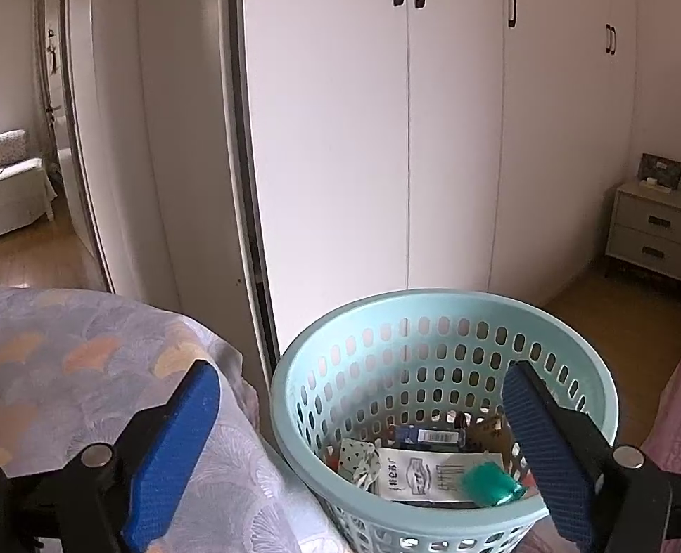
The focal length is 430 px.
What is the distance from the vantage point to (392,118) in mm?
765

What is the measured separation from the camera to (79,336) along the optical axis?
0.343 metres

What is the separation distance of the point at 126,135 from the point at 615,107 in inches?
73.45

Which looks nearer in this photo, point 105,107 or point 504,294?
point 105,107

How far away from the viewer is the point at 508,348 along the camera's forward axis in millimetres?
407

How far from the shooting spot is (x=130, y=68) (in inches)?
35.69

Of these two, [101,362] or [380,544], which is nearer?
[380,544]

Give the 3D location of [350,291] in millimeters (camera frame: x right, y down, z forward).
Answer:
(20, 29, 844)

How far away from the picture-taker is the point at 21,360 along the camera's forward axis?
309 mm

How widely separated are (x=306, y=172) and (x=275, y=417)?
0.472 metres

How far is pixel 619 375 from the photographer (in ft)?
3.917

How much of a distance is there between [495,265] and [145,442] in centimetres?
123.2

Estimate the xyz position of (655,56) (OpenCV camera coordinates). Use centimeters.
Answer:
(148.9, -103.9, 145.6)

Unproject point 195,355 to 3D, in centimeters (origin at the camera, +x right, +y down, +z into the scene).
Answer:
(-11.7, 6.5, 33.4)

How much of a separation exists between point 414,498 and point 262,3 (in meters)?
0.634

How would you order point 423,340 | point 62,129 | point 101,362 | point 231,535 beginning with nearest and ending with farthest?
point 231,535 < point 101,362 < point 423,340 < point 62,129

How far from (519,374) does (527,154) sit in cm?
119.8

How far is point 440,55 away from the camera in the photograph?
2.583 feet

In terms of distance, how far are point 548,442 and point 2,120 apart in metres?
5.130

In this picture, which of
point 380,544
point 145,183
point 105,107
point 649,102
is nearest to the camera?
point 380,544

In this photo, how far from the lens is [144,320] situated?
36.9 centimetres

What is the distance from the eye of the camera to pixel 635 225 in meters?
1.616

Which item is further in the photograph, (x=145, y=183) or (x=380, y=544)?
(x=145, y=183)
